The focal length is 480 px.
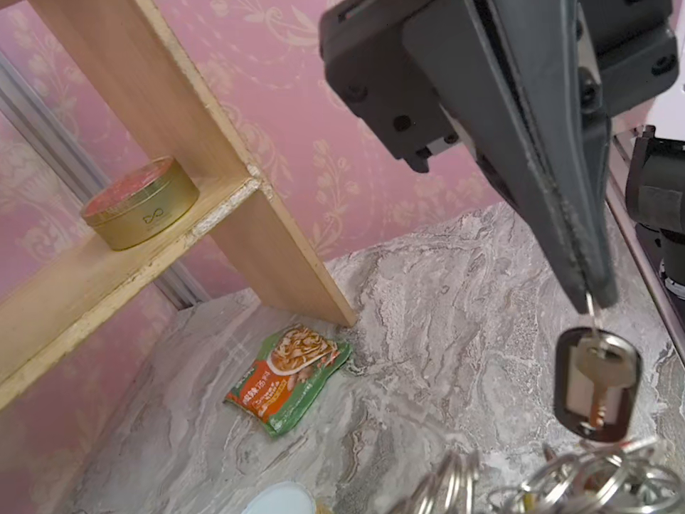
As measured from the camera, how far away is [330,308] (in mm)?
629

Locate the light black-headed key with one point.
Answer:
[597,382]

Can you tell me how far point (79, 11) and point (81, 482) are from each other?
498 mm

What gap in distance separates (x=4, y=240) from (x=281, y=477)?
0.481 m

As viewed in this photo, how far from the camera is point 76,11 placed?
0.527m

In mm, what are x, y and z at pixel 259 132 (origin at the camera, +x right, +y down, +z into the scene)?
(-110, -170, 762)

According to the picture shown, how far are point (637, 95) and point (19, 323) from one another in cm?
52.7

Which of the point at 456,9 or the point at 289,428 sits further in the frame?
the point at 289,428

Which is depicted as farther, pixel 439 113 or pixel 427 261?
pixel 427 261

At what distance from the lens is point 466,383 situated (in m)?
0.464

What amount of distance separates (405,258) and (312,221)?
0.677ft

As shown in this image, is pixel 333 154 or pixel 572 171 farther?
pixel 333 154

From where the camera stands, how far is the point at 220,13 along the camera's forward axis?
2.229 ft

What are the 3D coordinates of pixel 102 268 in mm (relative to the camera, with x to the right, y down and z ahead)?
(-212, 10, 518)

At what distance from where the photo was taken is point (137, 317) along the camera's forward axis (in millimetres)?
876

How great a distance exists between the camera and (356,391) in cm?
53.9

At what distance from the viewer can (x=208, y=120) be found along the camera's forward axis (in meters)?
0.504

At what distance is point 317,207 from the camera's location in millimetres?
815
